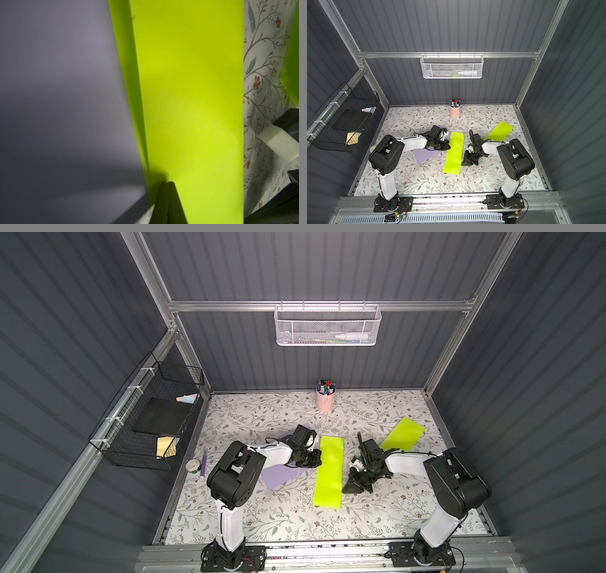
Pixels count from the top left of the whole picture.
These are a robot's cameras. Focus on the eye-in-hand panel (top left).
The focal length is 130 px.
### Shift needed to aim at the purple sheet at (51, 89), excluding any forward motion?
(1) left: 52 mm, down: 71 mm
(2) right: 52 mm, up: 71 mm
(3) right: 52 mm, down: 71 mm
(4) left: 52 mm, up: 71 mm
(4) left: 52 mm, up: 71 mm

